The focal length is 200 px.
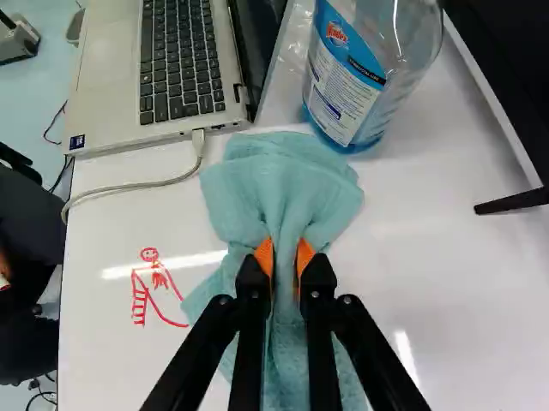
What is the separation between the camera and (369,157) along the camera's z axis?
242mm

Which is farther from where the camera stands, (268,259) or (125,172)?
(125,172)

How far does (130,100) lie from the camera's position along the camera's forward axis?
251 mm

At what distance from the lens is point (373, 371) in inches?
3.60

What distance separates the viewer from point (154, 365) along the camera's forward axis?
0.605 ft

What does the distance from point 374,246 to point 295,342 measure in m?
0.123

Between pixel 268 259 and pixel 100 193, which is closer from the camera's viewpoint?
pixel 268 259

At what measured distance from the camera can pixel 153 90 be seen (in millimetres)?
254

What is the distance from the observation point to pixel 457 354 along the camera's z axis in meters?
0.185

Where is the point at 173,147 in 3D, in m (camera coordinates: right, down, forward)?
(-0.130, -0.079, 0.245)

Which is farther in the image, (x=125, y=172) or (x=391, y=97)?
(x=125, y=172)

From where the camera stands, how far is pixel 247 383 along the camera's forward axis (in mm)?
84

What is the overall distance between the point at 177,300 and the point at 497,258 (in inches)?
12.94

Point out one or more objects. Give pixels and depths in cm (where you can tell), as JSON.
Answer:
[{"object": "green towel", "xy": [280, 184], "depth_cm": 18.2}, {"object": "laptop cable", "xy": [136, 184]}, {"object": "red stick-figure drawing", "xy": [155, 282], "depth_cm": 20.4}, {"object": "tabletop", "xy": [446, 282], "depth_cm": 20.2}]

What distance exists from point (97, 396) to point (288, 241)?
224mm

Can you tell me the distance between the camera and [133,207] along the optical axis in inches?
8.90

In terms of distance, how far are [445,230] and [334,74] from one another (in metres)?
0.194

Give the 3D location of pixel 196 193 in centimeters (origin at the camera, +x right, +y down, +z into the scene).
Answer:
(-9.7, -2.3, 23.0)
